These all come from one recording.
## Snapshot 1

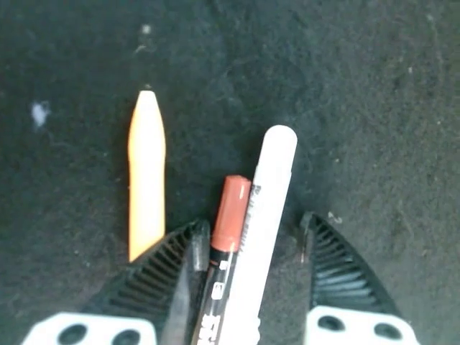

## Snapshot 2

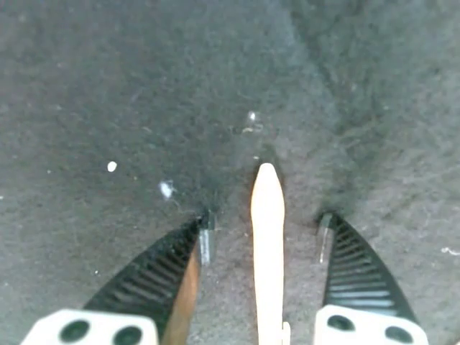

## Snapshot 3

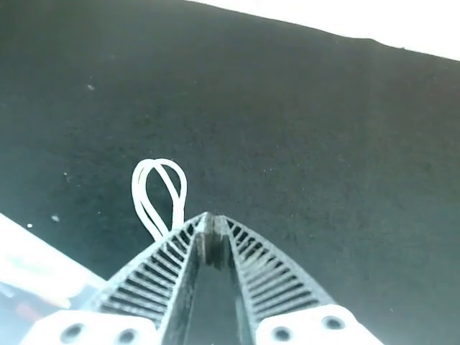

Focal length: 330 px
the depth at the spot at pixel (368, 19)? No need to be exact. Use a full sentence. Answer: The spot at pixel (368, 19) appears at a camera distance of 0.45 m.
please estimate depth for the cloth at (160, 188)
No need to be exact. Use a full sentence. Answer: The distance between the lens and the cloth at (160, 188) is 0.30 m.
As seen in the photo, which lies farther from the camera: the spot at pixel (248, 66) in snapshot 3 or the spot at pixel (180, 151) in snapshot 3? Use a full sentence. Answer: Comparing how far the spot at pixel (248, 66) in snapshot 3 and the spot at pixel (180, 151) in snapshot 3 are from the camera, the farther is the spot at pixel (248, 66) in snapshot 3.
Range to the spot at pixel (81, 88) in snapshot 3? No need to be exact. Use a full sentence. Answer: Measured from the camera, the spot at pixel (81, 88) in snapshot 3 is 0.37 m away.
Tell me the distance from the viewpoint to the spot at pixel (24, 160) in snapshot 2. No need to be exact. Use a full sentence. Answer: In camera coordinates, the spot at pixel (24, 160) in snapshot 2 has a depth of 0.13 m.
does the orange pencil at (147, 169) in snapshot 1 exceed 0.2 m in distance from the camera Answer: No
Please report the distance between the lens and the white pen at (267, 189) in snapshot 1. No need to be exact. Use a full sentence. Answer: The white pen at (267, 189) in snapshot 1 sits 0.13 m from the camera.
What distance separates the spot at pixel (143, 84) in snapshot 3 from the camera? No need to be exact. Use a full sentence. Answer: The spot at pixel (143, 84) in snapshot 3 appears at a camera distance of 0.37 m.
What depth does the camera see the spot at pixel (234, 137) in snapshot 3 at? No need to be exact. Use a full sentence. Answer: In camera coordinates, the spot at pixel (234, 137) in snapshot 3 has a depth of 0.34 m.
